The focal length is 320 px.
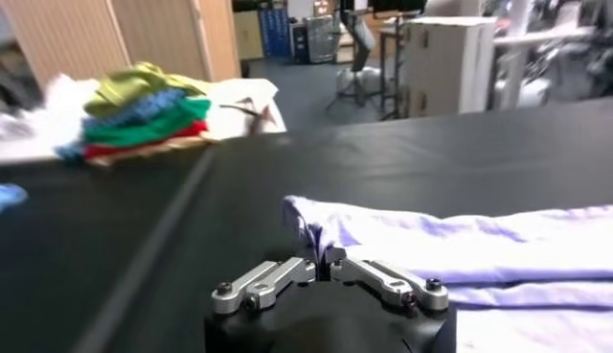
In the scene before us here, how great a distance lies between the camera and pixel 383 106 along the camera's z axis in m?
3.227

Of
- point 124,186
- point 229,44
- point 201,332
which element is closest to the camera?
point 201,332

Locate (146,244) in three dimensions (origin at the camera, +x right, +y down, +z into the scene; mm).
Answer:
(-174, 71, 338)

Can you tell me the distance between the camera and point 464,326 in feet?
0.747

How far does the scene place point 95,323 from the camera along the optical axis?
0.827 ft

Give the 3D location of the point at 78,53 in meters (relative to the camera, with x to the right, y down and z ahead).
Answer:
(-1.316, -0.714, 1.790)

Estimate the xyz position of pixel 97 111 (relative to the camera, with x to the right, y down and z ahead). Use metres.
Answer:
(-0.406, -0.127, 0.603)

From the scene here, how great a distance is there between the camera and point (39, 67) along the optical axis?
1.712 metres

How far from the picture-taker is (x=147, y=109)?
58.2cm

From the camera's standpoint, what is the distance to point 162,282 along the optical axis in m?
0.286

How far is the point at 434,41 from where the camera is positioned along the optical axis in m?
1.400

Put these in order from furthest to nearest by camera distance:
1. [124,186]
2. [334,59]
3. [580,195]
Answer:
[334,59] → [124,186] → [580,195]

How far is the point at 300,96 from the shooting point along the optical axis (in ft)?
13.194

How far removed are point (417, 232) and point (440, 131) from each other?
28.4 centimetres

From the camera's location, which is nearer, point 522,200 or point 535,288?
point 535,288

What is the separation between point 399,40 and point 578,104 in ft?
5.568

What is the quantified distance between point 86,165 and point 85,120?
0.592 feet

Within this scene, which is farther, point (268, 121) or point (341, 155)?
point (268, 121)

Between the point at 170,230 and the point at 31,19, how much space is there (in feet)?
6.602

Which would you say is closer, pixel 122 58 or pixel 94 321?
pixel 94 321

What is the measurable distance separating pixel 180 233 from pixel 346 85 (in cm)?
365.8

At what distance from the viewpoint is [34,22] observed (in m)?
1.641

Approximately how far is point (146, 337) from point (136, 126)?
450mm
